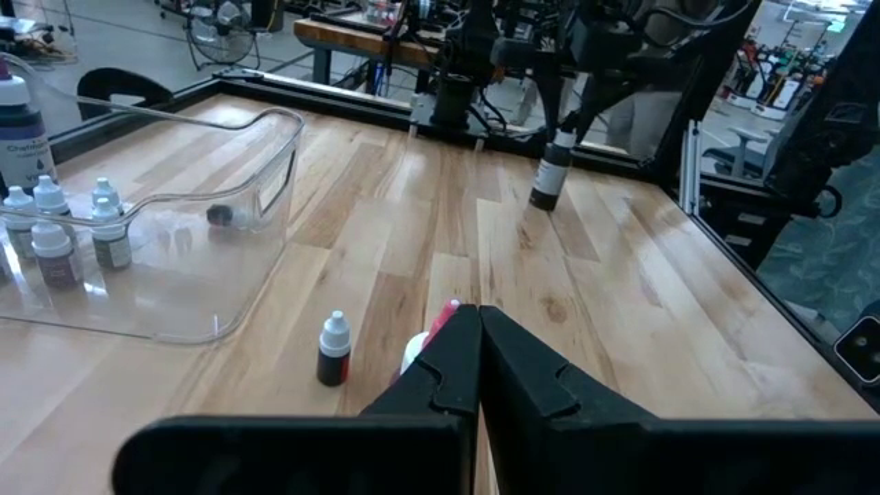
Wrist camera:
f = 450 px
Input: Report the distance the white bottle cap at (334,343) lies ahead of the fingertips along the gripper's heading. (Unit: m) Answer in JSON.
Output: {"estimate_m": 0.126}
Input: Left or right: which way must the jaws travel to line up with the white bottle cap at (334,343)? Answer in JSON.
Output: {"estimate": "left"}
